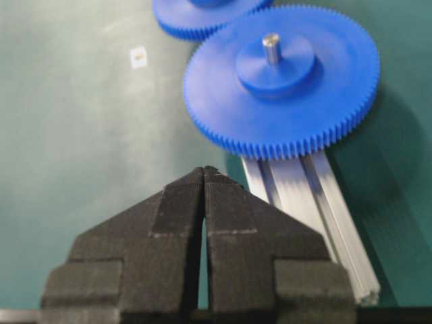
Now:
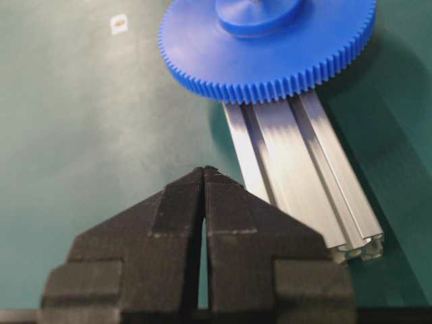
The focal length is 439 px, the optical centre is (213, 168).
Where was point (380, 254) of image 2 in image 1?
[376, 301]
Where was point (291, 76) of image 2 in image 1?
[304, 140]
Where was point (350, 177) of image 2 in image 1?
[353, 234]
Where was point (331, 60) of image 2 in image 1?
[339, 126]
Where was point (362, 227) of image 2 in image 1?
[362, 280]
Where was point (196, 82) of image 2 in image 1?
[217, 137]
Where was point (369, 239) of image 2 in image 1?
[368, 292]
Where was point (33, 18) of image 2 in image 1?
[54, 44]
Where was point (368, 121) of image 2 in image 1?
[369, 175]
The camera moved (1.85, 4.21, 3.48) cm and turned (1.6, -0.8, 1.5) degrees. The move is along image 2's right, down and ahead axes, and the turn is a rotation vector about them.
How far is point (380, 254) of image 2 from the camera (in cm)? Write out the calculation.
In image 1: (376, 301)
Lens distortion: small
With the camera's turn undone = (376, 301) rotated by (-1.6, 0.8, -1.5) degrees = (388, 311)
Disparity in y = 311 - 254 = 57 px
Pixels from centre = 311 - 168 = 143 px
Depth = (focal length * move down - pixels from centre * move ahead) / disparity = (439 * 4.21 - 143 * 3.48) / 57 = (1848.19 - 497.64) / 57 = 1350.55 / 57 = 23.7 cm
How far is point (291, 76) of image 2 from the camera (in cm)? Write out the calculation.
In image 1: (304, 140)
Lens distortion: small
With the camera's turn undone = (304, 140) rotated by (-1.6, 0.8, -1.5) degrees = (310, 150)
Disparity in y = 150 - 76 = 74 px
Pixels from centre = 150 - 168 = -18 px
Depth = (focal length * move down - pixels from centre * move ahead) / disparity = (439 * 4.21 - (-18) * 3.48) / 74 = (1848.19 - (-62.64)) / 74 = 1910.83 / 74 = 25.8 cm
